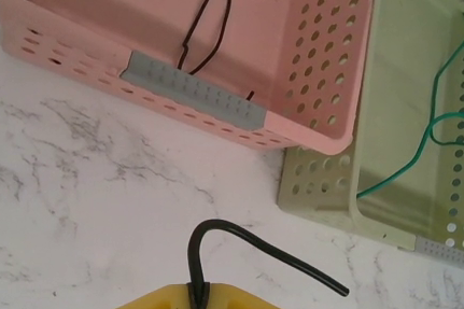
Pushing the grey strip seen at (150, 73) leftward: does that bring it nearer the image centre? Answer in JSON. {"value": "no"}
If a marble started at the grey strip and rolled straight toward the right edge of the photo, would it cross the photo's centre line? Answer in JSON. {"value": "yes"}
